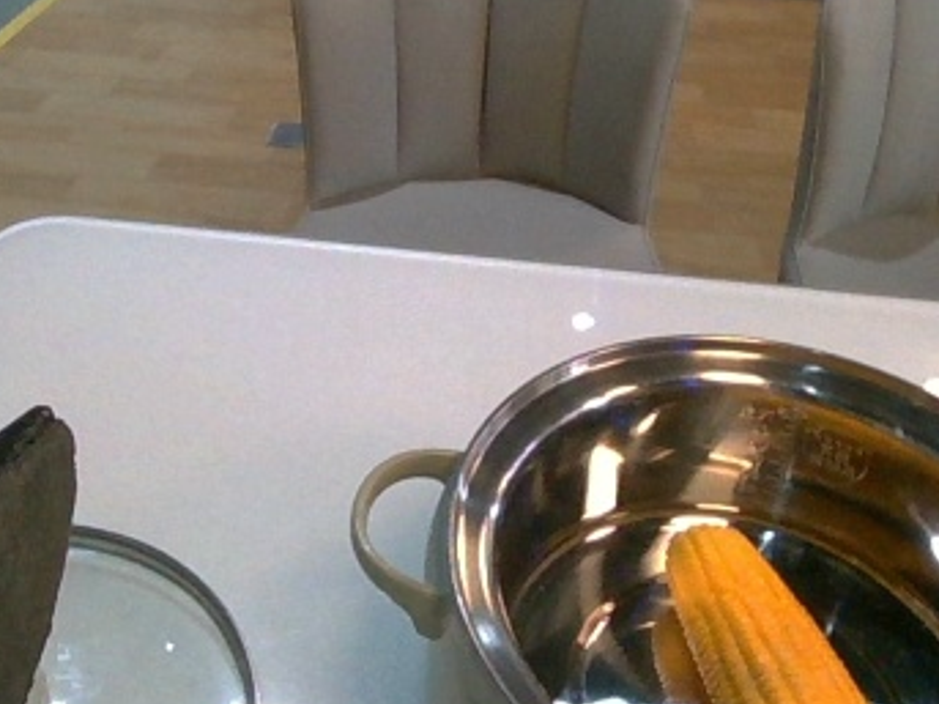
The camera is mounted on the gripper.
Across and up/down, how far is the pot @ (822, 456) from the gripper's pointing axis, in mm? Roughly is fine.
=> 164 right and 246 down
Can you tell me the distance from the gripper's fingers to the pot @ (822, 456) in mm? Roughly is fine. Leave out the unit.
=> 404
